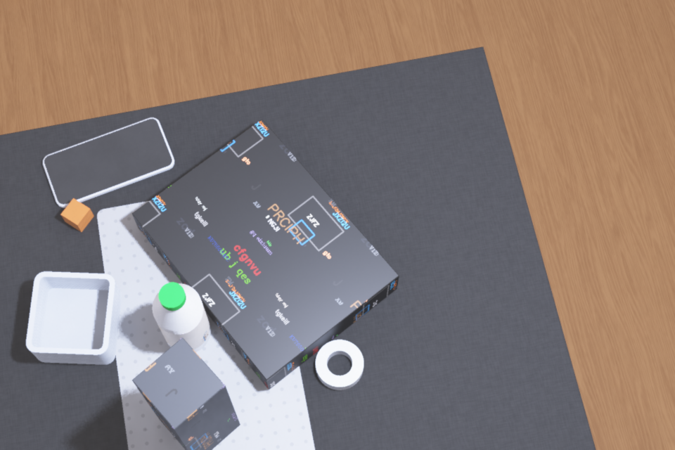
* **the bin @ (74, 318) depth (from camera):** 150 cm
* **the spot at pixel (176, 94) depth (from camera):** 264 cm
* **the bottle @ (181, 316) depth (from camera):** 137 cm
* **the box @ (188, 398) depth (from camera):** 125 cm
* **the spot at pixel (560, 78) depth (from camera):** 265 cm
